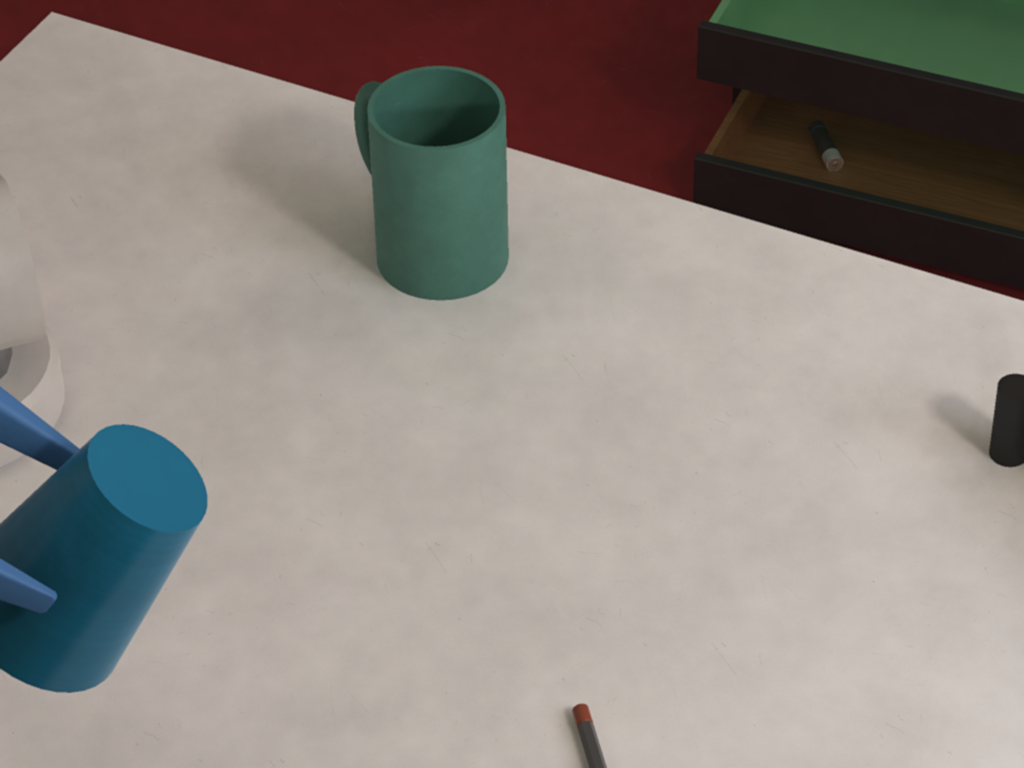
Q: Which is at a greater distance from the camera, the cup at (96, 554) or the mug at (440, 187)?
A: The mug
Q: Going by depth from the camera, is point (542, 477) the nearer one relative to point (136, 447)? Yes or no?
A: No
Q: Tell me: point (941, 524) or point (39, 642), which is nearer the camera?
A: Point (39, 642)
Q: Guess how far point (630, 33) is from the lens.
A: 10.8 ft
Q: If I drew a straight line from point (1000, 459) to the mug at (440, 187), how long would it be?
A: 1.1 ft
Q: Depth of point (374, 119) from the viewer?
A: 5.3 ft
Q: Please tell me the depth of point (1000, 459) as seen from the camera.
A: 5.1 ft
